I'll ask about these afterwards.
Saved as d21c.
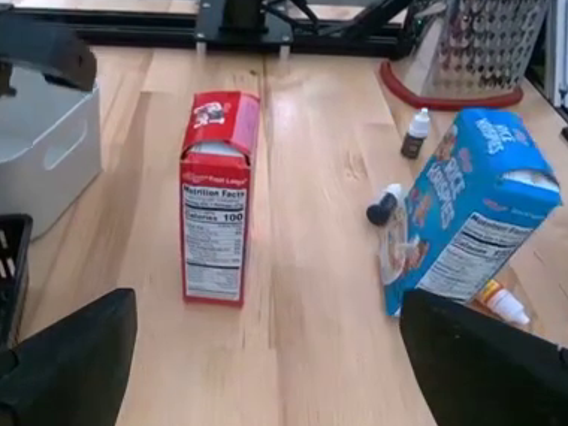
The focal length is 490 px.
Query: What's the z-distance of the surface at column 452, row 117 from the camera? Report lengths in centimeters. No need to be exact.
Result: 56
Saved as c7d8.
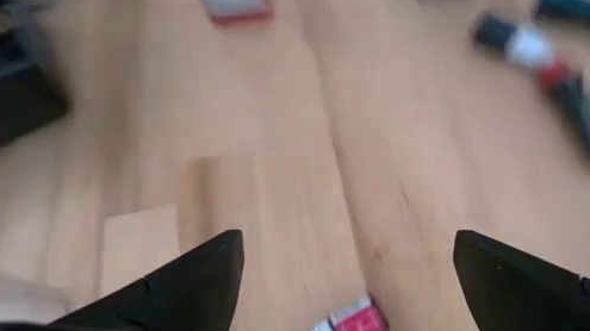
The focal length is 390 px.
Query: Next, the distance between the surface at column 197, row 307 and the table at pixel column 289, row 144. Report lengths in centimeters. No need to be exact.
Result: 16
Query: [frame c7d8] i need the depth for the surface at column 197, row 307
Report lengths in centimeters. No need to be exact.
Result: 8
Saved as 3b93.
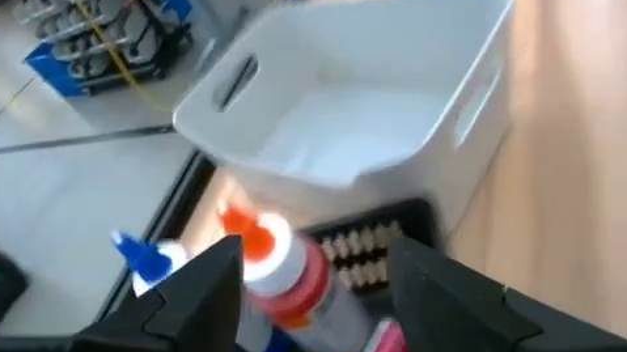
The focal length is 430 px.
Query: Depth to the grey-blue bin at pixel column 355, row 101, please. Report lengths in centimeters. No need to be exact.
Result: 35
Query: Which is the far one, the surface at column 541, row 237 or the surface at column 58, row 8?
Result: surface at column 58, row 8
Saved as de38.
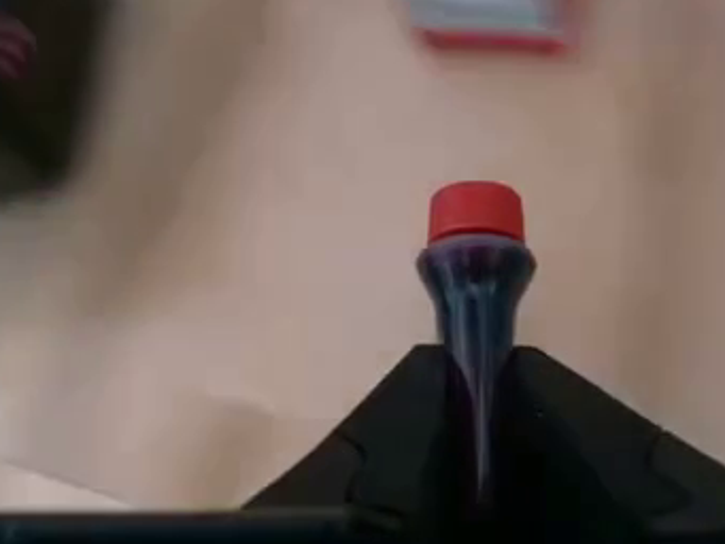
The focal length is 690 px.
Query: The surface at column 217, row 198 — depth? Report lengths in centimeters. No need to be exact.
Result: 19
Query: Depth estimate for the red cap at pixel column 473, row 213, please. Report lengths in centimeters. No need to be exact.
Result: 11
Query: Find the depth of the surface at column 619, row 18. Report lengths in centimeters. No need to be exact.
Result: 17
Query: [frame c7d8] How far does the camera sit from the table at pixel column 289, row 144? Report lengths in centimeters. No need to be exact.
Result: 23
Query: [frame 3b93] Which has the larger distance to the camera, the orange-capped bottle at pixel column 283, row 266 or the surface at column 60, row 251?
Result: surface at column 60, row 251
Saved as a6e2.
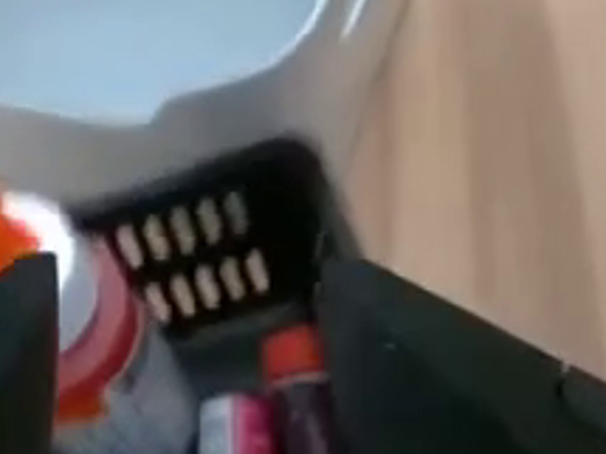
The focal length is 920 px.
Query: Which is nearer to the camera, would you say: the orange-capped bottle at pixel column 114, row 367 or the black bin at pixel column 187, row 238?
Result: orange-capped bottle
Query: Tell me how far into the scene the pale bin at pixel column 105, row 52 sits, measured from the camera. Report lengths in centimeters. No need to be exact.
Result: 31
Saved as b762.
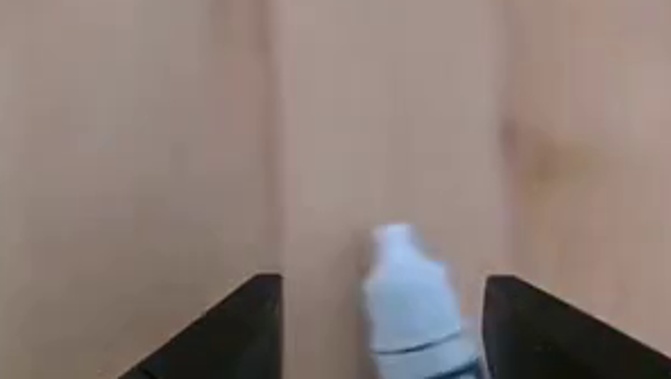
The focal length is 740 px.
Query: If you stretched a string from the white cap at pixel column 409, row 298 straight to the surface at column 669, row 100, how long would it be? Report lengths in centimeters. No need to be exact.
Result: 9
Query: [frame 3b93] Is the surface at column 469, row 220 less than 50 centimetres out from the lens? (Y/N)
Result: Y
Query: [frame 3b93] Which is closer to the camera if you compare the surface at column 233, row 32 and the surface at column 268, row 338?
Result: surface at column 268, row 338
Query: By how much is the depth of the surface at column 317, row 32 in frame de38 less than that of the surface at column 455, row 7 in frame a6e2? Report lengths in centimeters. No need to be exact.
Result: 10
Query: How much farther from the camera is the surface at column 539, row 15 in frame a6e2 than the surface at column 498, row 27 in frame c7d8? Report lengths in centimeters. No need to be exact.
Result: 7
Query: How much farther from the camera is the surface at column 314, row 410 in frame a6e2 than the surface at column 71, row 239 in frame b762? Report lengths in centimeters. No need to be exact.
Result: 9
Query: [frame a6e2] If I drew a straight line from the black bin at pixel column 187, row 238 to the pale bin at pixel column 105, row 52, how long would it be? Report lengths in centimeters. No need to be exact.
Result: 11
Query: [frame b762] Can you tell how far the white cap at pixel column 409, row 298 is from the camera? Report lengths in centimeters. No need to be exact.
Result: 12
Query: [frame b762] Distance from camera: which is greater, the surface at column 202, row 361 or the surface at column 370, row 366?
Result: surface at column 370, row 366
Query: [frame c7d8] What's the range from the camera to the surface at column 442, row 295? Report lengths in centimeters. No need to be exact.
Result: 18
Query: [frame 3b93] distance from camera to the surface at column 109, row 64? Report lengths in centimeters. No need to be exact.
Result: 283
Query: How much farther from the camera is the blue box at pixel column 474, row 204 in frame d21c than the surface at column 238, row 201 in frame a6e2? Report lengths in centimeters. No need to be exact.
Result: 4
